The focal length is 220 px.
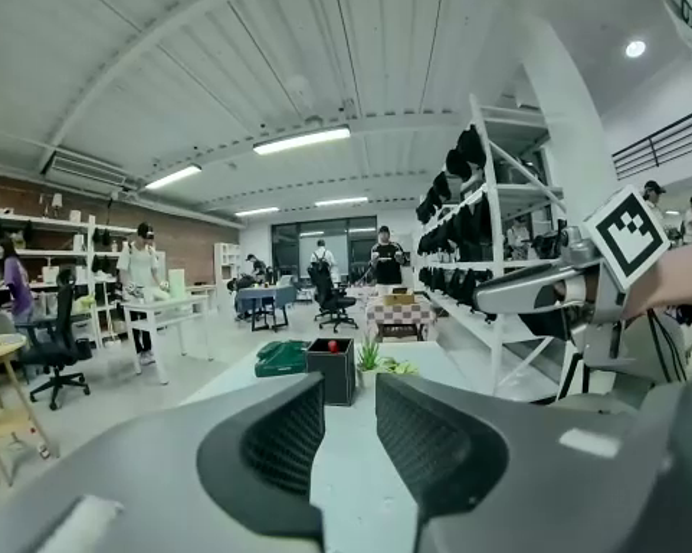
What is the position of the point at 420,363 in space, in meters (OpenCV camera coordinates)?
(0.208, 0.244, 0.565)

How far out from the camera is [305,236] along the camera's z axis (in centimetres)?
440.9

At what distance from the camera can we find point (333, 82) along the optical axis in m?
1.71

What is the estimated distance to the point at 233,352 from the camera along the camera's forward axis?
2585mm

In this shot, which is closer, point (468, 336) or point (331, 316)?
point (468, 336)

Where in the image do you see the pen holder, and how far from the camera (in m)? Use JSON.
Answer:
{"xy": [331, 370], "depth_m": 0.400}

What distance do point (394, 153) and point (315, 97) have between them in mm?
1675

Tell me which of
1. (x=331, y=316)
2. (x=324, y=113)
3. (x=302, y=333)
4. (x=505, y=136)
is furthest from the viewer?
(x=331, y=316)

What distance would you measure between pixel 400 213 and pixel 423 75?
269.4 centimetres

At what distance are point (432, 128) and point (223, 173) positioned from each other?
11.176 feet

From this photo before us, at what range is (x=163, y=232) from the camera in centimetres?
354.1

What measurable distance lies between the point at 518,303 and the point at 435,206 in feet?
7.18

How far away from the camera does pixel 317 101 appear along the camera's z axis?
196.3 cm

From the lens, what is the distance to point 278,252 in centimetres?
450.7

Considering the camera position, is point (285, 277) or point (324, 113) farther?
point (285, 277)

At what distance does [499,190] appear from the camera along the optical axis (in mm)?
980

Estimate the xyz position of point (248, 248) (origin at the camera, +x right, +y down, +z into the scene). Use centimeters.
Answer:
(-218.5, -62.2, 459.1)

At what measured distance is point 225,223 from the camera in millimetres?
4481
